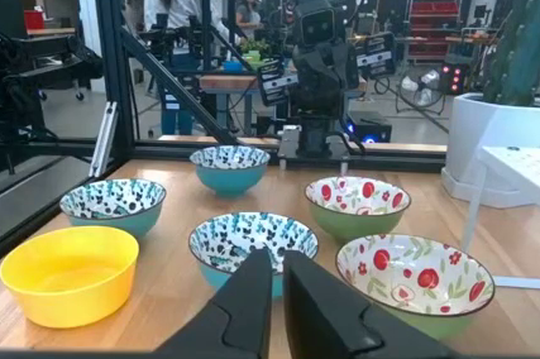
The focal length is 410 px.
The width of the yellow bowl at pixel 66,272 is 11.4 cm.
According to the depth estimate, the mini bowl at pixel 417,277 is 39.9 cm from the camera.
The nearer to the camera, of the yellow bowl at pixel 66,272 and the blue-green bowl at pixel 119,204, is the yellow bowl.
